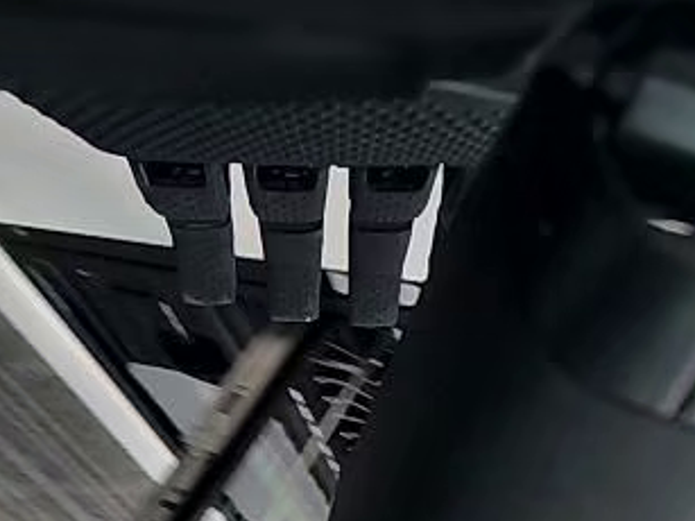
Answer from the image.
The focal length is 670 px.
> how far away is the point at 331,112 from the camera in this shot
approx. 0.078 meters
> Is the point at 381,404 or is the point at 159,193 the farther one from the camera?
the point at 159,193
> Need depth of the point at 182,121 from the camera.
approx. 0.082 meters
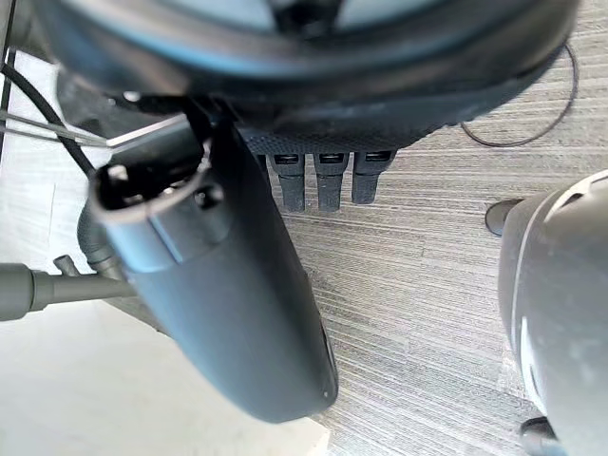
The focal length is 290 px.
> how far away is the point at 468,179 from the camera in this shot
approx. 0.558 meters
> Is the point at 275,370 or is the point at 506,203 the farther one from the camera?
the point at 506,203
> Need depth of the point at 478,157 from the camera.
approx. 0.550 meters
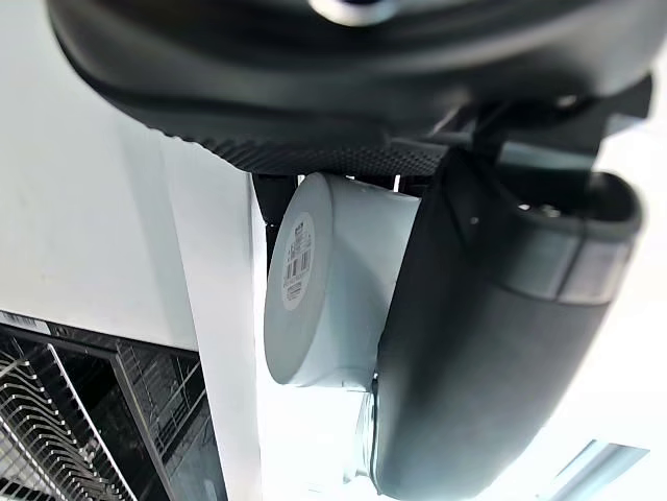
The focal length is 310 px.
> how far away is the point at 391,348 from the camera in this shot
approx. 0.068 meters
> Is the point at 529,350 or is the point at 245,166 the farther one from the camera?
the point at 245,166
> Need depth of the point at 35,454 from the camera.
approx. 0.427 meters
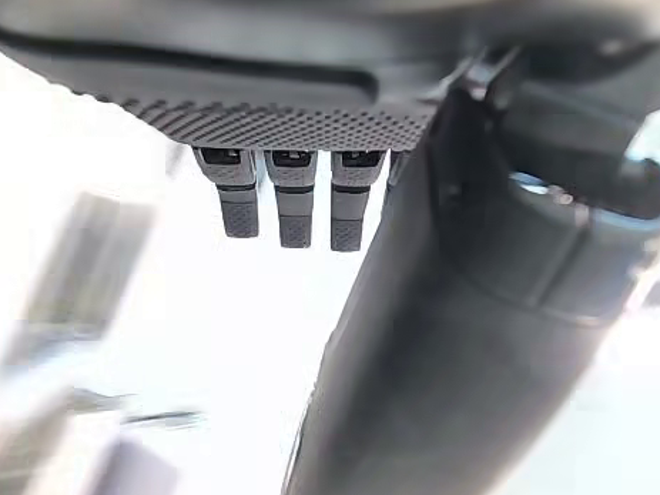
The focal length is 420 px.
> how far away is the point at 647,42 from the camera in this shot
approx. 0.047 meters
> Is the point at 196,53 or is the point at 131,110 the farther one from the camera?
the point at 131,110
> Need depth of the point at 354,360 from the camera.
approx. 0.065 meters
